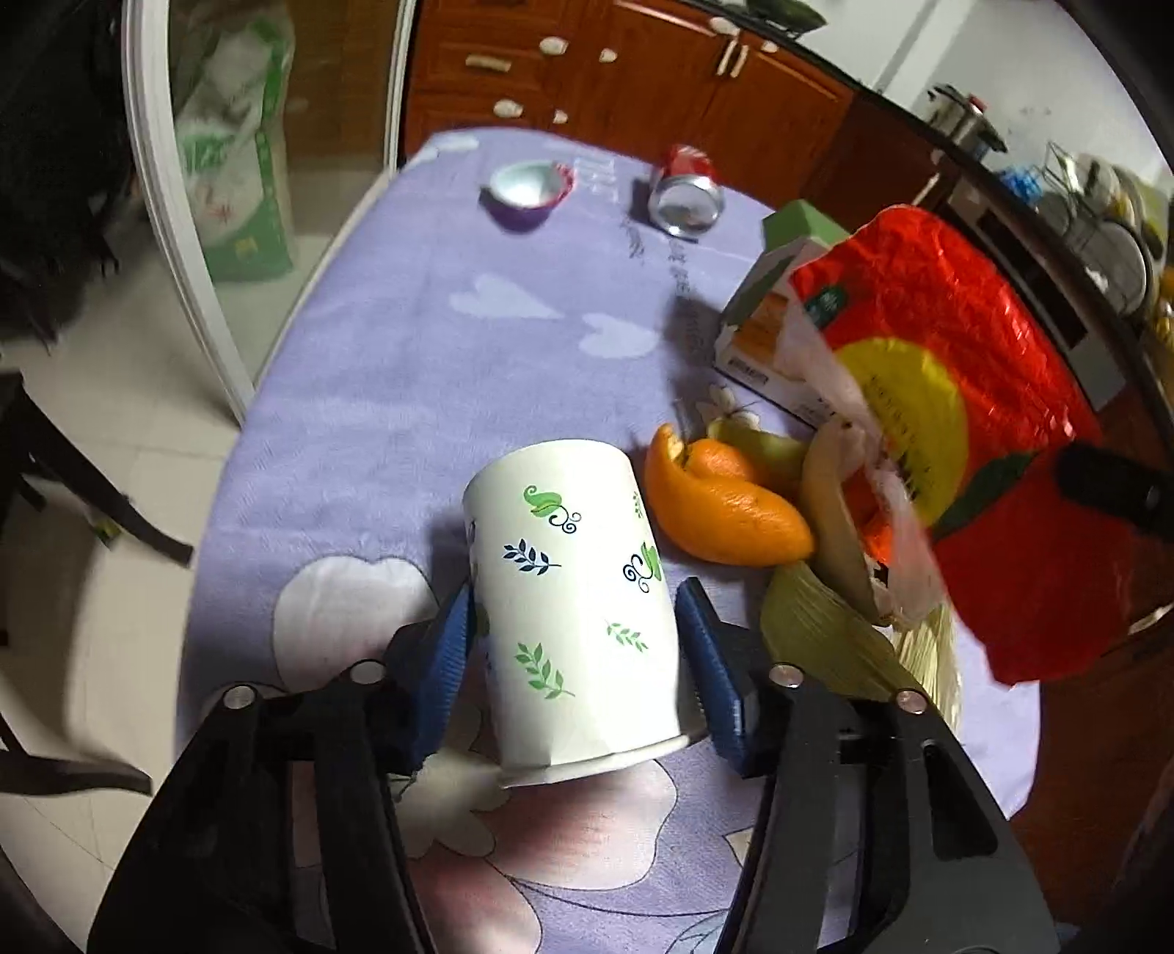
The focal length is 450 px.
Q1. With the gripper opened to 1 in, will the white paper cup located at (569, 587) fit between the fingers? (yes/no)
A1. No.

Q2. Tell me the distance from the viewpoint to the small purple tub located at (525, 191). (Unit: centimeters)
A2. Around 26.4 cm.

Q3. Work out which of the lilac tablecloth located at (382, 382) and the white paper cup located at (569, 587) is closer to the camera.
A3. The white paper cup is in front.

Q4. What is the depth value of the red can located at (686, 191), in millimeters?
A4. 272 mm, roughly.

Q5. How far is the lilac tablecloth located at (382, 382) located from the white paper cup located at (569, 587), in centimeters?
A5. It's about 13.8 cm.

